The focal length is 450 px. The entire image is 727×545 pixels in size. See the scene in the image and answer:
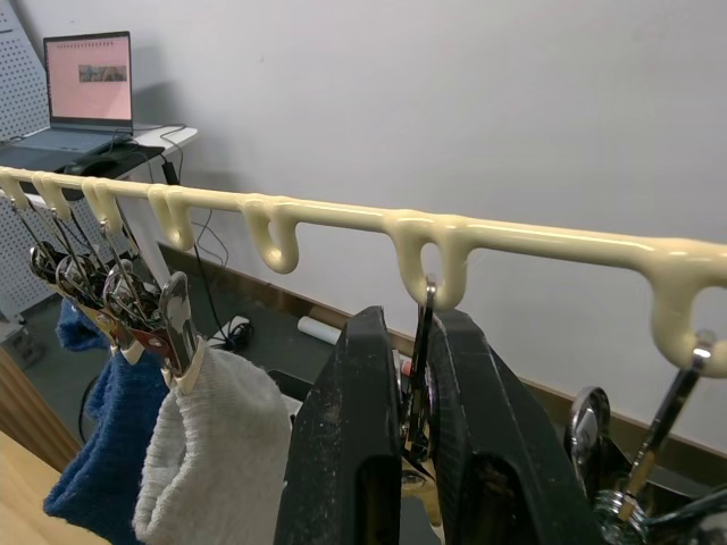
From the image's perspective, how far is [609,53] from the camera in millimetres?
628

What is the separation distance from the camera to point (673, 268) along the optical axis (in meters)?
0.070

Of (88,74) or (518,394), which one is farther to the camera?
(88,74)

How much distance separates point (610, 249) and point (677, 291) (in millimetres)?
12

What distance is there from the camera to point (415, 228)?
0.290ft

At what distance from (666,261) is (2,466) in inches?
18.17

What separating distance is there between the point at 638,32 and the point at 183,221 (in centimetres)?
71.4

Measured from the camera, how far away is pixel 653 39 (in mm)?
594

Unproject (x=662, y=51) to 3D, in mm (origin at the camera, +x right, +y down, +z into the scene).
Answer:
(406, -297, 595)

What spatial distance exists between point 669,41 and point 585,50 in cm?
10.3

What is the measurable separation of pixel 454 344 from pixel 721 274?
0.043m

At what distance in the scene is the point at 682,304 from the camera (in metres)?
0.073

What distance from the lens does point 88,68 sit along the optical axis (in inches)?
43.03

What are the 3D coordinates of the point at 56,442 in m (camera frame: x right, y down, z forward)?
(-0.353, 0.198, 0.500)

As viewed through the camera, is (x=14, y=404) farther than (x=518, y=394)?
Yes

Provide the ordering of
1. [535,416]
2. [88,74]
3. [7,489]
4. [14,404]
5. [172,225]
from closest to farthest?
[535,416] < [172,225] < [7,489] < [14,404] < [88,74]

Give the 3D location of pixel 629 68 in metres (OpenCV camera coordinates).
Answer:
(0.378, -0.286, 0.622)

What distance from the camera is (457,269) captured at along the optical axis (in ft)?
0.287

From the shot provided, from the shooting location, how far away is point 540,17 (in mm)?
650

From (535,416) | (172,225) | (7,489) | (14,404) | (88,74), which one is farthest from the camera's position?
(88,74)

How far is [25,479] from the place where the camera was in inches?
13.15
